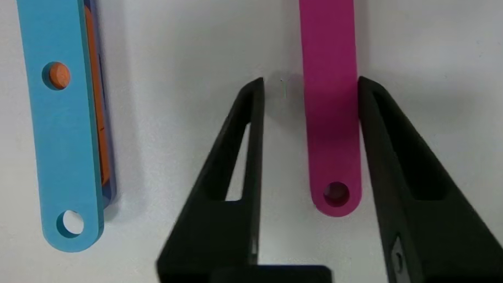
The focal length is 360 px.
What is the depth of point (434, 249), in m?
0.069
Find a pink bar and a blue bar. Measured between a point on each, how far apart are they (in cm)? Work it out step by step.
Pink bar: at (326, 15), depth ≈ 11.5 cm
Blue bar: at (57, 70), depth ≈ 11.9 cm
Difference across the image ≈ 9.1 cm
Depth difference = 11.9 − 11.5 = 0.4 cm
Total distance = √(difference across the image² + depth difference²) = √(9.1² + 0.4²) = 9.1 cm
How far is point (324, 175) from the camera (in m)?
0.123
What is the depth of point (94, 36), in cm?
12.3
